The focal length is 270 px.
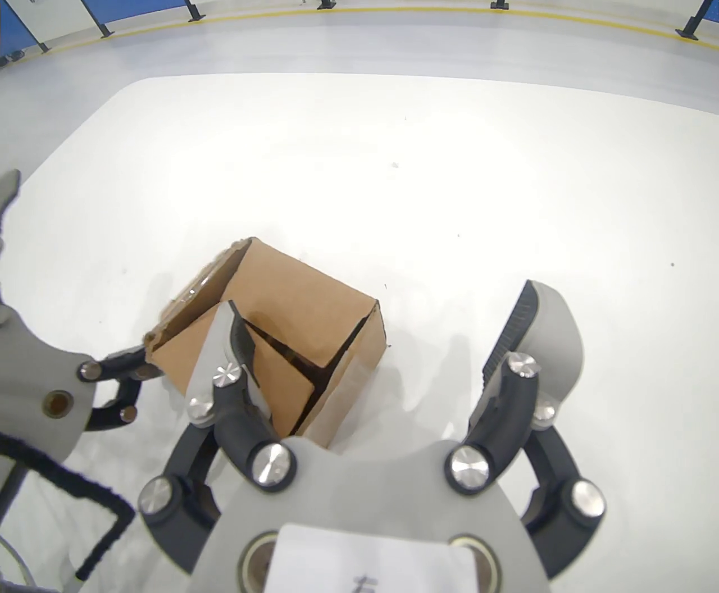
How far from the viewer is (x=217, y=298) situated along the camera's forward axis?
0.453 ft

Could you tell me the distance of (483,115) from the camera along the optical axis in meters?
0.304

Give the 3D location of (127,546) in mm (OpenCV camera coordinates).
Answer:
(-148, 159, 148)

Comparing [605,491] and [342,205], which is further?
[342,205]

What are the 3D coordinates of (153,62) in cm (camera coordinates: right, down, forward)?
(-188.6, -201.0, 218.2)

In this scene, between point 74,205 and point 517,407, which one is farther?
point 74,205

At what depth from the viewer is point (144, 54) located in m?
2.310

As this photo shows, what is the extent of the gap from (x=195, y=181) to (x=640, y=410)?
432mm

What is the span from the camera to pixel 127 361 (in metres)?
0.138

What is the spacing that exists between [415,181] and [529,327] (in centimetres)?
21.8

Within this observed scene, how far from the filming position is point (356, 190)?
0.868 ft

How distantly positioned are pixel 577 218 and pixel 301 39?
2.697 meters

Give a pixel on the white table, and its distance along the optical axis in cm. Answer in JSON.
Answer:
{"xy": [393, 139], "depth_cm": 29.7}

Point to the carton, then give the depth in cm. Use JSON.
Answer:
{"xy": [292, 315], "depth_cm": 12.5}

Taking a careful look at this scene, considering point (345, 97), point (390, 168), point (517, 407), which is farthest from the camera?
point (345, 97)

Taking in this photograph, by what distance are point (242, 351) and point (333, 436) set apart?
0.106 m

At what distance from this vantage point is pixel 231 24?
2.348 meters

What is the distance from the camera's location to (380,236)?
0.779 ft

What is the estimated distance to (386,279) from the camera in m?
0.217
